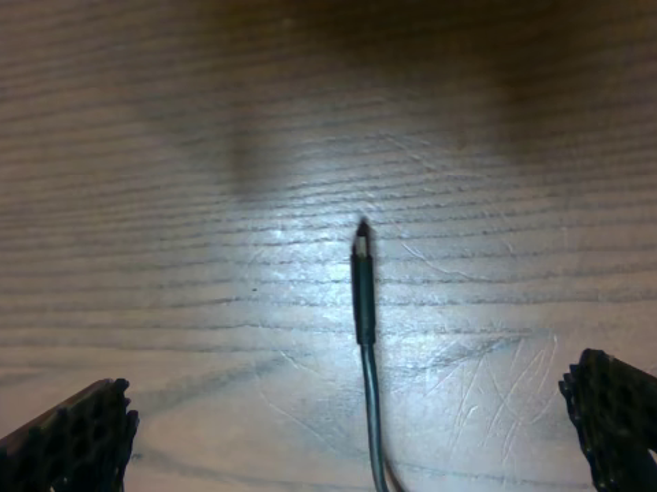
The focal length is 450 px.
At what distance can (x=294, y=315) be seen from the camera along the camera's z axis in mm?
160

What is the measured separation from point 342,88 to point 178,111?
1.99 inches

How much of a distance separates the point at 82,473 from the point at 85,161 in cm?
10.0

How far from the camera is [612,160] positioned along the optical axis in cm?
12.8

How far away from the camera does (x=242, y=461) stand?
194 millimetres

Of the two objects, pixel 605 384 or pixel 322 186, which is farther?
pixel 322 186

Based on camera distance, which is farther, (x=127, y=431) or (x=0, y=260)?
(x=0, y=260)

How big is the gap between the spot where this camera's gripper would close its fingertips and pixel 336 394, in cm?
8.2

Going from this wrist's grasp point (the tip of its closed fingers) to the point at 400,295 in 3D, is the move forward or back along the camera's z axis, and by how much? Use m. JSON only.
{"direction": "forward", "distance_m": 0.058}

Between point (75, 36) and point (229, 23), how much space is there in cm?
4.6

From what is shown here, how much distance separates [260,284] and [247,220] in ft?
0.079

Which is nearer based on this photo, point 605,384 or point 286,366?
point 605,384

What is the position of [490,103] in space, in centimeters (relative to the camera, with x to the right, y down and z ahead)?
(4.6, -4.1, 12.5)

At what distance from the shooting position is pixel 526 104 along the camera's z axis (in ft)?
0.409

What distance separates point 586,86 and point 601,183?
29 mm

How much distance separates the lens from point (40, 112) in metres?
0.139

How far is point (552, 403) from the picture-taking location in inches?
6.50

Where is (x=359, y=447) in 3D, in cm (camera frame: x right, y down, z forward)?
(1.3, 8.4, 18.3)

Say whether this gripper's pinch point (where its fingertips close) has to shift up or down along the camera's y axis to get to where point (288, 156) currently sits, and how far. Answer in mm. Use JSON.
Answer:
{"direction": "up", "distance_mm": 62}

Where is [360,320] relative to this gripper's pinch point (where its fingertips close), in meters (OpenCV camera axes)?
(0.011, -0.009, 0.058)

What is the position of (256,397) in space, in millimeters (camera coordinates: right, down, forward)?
(-29, 61, 178)

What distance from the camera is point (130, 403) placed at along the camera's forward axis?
187mm

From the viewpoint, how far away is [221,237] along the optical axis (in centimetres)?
15.0

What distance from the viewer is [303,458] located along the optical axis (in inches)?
7.47

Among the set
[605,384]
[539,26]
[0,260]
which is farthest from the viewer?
[0,260]

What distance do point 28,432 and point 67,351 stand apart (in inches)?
4.71

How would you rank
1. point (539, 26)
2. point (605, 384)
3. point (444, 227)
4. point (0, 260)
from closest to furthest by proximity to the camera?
point (605, 384) < point (539, 26) < point (444, 227) < point (0, 260)
